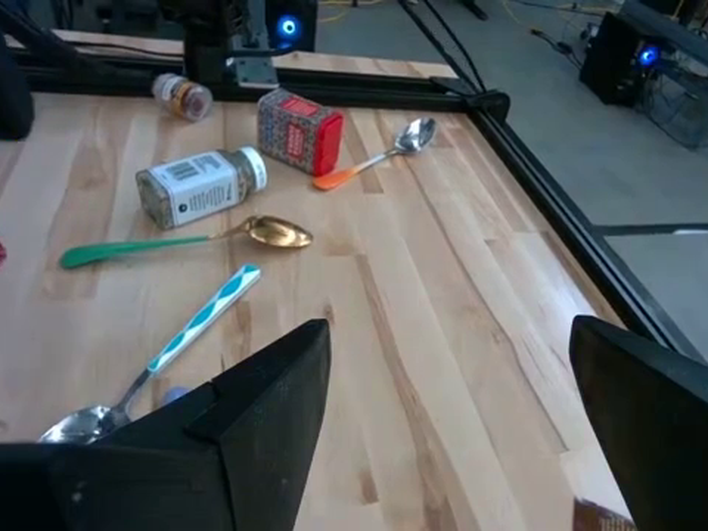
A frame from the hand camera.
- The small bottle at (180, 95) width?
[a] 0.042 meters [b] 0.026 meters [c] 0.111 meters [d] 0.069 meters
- a
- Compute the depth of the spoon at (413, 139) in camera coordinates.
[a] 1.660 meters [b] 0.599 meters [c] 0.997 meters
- b
